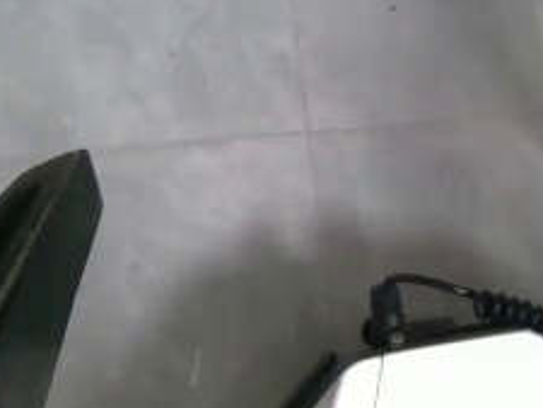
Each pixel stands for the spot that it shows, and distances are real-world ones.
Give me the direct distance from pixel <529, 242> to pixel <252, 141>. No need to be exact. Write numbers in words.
Thirty-one centimetres

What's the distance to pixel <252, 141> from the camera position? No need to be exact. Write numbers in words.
Eighty centimetres

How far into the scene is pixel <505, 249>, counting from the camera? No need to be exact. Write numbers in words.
Eighty-two centimetres

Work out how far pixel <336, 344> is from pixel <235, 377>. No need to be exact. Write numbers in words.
Ten centimetres

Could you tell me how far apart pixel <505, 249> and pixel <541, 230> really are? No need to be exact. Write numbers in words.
Five centimetres

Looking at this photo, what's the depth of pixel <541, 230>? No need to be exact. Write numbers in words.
Eighty-two centimetres

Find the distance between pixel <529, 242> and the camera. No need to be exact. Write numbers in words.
Eighty-two centimetres

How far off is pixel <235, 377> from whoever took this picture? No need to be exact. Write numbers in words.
Seventy-six centimetres

